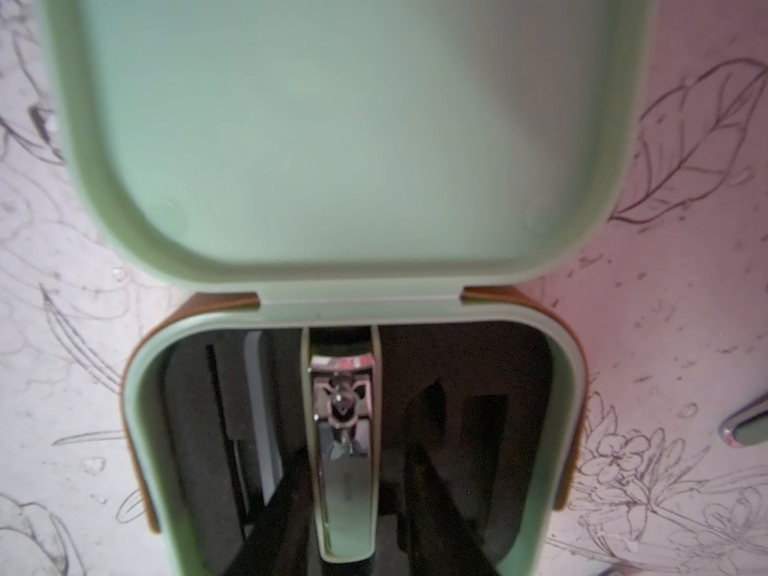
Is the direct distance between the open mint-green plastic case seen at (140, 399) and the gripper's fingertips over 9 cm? no
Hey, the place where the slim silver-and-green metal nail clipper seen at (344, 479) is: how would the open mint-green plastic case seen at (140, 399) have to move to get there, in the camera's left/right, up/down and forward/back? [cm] right 4.5, down 2.4 and forward 1.3
